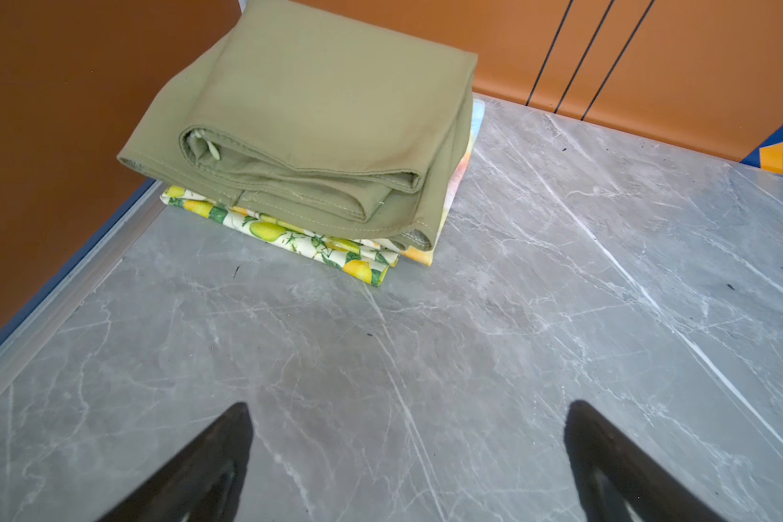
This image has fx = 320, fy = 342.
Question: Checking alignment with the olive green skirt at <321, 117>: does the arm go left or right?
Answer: Left.

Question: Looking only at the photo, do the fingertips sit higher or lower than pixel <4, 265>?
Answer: Lower.

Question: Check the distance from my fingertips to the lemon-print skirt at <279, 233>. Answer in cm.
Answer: ~18 centimeters.

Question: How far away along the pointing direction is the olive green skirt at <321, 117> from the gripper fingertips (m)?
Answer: ~0.18 meters.

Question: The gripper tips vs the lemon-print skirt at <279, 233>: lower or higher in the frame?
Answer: Lower.

